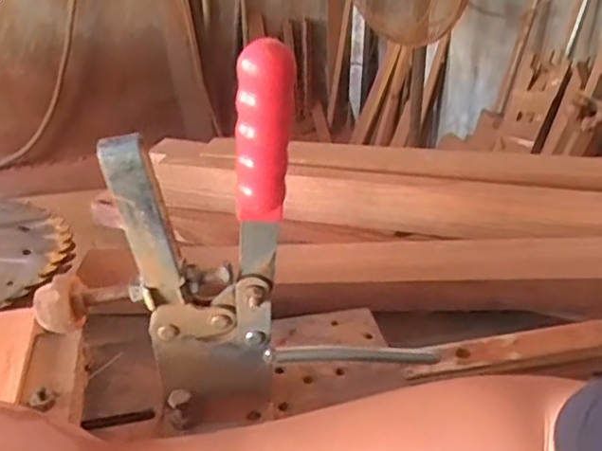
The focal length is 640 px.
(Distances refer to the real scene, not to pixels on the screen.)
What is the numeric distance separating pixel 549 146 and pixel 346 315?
1526 millimetres

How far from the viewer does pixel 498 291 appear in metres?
0.549

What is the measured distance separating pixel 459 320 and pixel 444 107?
7.974 ft

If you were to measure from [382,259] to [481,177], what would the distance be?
19.3cm

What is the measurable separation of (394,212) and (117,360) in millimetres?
332

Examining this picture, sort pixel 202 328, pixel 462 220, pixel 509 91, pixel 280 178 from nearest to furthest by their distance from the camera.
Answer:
pixel 280 178 < pixel 202 328 < pixel 462 220 < pixel 509 91

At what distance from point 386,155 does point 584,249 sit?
239 millimetres

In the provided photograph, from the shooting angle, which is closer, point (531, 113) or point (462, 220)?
point (462, 220)

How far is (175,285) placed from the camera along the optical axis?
351 millimetres

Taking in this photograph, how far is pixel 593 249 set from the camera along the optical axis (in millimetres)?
569

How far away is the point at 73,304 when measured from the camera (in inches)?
13.93

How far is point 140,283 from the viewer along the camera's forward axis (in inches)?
13.79

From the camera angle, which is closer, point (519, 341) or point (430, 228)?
point (519, 341)

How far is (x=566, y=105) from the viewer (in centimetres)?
166.3

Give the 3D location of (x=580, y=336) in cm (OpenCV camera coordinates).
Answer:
(22.2, 8.8, 51.0)

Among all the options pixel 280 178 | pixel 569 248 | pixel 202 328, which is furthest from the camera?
pixel 569 248

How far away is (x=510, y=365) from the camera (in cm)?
49.6

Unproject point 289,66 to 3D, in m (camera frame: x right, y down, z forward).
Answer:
(-0.005, -0.072, 0.292)

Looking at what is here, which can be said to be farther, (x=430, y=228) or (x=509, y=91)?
(x=509, y=91)

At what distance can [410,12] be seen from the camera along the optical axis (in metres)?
2.463

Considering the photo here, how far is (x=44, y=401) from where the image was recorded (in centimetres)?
39.1

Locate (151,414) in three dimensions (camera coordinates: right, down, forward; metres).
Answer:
(-0.098, 0.124, 0.421)

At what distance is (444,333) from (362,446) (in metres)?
0.275
